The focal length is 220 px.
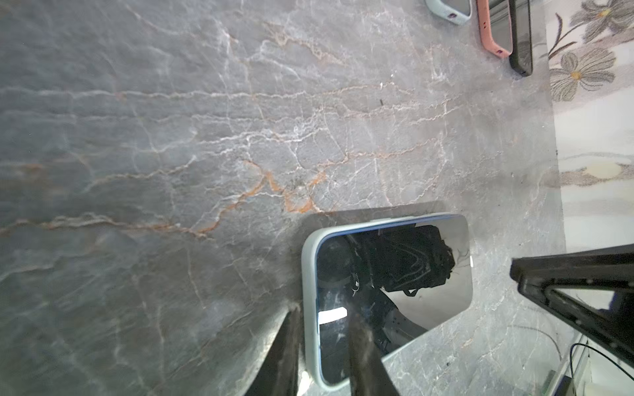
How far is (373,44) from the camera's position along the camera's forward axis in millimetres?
158

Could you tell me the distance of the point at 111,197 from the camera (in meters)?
0.077

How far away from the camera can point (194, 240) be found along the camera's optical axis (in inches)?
3.56

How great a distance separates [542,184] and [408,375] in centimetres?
41.2

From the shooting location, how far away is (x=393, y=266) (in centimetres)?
13.5

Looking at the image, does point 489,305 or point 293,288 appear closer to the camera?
point 293,288

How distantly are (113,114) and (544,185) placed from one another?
0.557 m

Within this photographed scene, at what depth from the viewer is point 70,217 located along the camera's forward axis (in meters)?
0.072

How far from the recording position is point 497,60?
0.968 feet

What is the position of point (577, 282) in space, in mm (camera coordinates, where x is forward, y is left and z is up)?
(138, -158, -51)

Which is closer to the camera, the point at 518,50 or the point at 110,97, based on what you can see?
the point at 110,97

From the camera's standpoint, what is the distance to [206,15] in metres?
0.097

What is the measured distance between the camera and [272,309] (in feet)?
0.349

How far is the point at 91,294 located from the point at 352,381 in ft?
0.308

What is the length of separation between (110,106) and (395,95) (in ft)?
0.537

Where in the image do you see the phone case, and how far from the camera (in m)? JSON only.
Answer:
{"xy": [309, 309], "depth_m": 0.108}

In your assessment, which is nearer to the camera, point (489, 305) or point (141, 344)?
point (141, 344)

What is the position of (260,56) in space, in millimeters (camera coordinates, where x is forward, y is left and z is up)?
(110, 32, 65)
